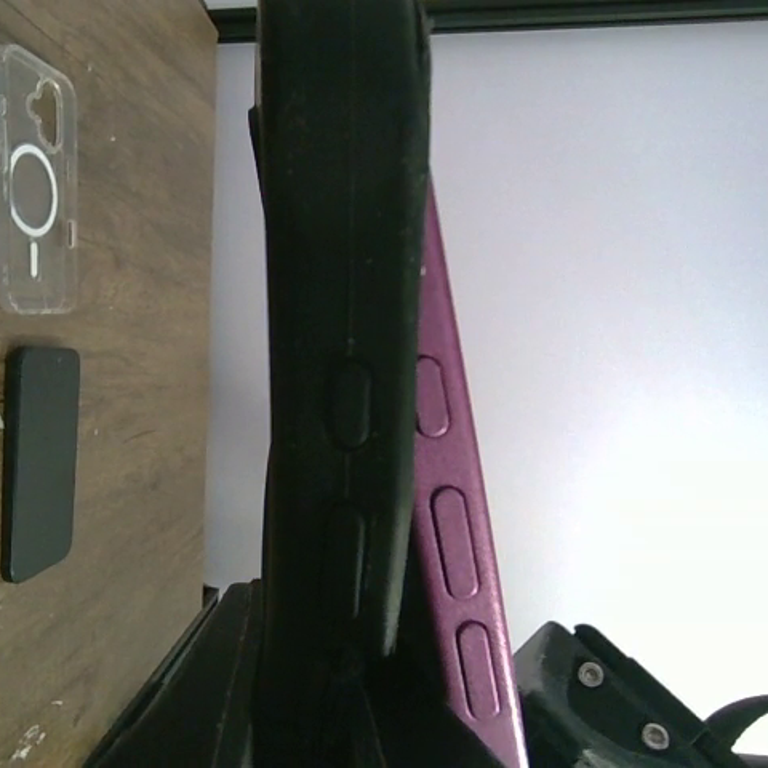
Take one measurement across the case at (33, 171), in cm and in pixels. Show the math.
Real size ≈ 15.6 cm
Edge pixels: (33, 54), (35, 312)
Apparent size = √((35 − 33)² + (312 − 54)²) = 258 px
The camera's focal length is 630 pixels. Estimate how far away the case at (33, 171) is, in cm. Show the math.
Depth = focal length × real size / apparent size = 630 × 15.6 / 258 = 38.1 cm
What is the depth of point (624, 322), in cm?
74.1
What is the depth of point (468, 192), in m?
0.763
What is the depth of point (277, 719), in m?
0.065
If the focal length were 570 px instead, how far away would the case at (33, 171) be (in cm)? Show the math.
Depth = focal length × real size / apparent size = 570 × 15.6 / 258 = 34.5 cm
